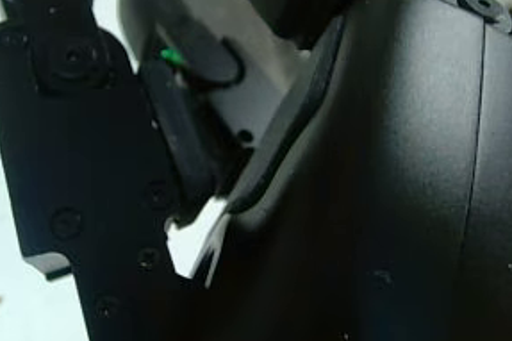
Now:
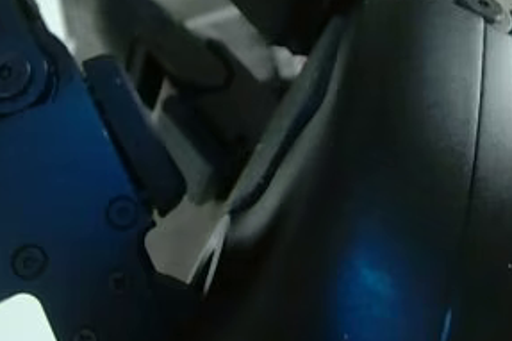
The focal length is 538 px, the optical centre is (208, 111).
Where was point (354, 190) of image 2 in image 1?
on the gripper
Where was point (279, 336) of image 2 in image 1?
on the gripper
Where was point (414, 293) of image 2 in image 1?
on the gripper
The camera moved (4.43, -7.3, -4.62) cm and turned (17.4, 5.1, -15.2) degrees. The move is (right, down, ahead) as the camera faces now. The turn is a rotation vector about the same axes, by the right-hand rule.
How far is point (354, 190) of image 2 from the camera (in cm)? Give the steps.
Match in image 1: it moves with the camera, so can't triangulate
Depth ~ 5.9 cm
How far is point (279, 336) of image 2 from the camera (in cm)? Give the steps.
Match in image 1: it moves with the camera, so can't triangulate
Depth ~ 5.5 cm
